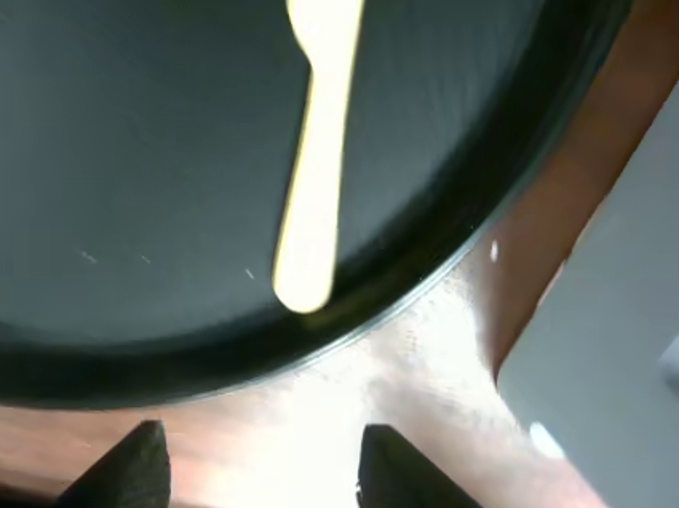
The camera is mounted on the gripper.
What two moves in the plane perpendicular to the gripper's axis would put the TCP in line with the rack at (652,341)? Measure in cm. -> The sideways and vertical offset from the gripper's axis to the rack at (652,341) is 12.6 cm to the right and 2.3 cm down.
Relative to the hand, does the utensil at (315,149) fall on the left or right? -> In the photo, the utensil at (315,149) is found to the right of the gripper.
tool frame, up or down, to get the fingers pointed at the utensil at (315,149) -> In the gripper frame, pointing straight at the utensil at (315,149) requires the gripper to move up.
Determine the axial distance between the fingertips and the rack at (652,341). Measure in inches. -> The rack at (652,341) lies ahead of the gripper tips, along the gripper axis, by 2.8 in.
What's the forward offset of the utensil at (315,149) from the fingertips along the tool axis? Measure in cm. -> Projected onto the approach axis, the distance from the fingertips to the utensil at (315,149) comes to 12.0 cm.
